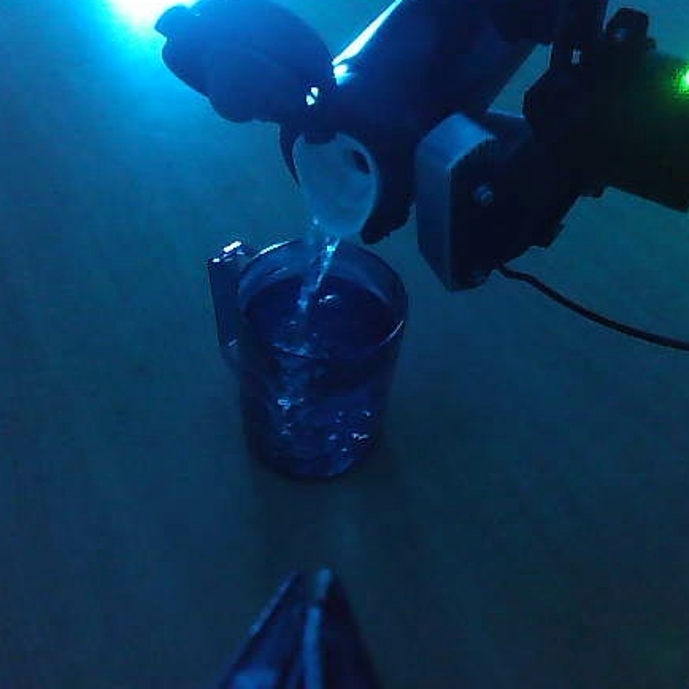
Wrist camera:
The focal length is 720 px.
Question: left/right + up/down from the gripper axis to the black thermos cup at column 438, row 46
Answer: Right 0.030 metres; up 0.031 metres.

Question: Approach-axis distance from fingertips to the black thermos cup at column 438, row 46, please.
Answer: 0.239 metres.

